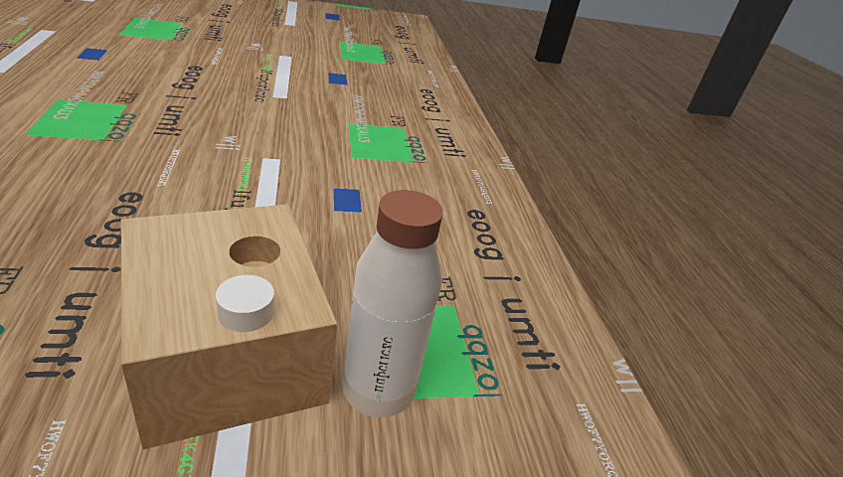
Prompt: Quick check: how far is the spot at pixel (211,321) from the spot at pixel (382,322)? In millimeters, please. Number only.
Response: 83

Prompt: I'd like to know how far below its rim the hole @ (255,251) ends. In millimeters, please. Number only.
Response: 19

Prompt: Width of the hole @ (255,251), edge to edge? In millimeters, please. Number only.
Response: 28

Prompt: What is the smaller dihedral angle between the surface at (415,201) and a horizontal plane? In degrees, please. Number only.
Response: 0

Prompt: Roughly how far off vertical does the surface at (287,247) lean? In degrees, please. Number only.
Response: 90

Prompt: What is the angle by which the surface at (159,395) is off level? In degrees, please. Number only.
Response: 90

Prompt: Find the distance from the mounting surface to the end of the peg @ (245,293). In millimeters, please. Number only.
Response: 13

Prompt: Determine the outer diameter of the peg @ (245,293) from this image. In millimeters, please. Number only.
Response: 27

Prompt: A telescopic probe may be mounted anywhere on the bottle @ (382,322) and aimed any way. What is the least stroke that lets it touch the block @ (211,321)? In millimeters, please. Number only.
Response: 10

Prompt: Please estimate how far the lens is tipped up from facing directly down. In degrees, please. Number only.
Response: 54

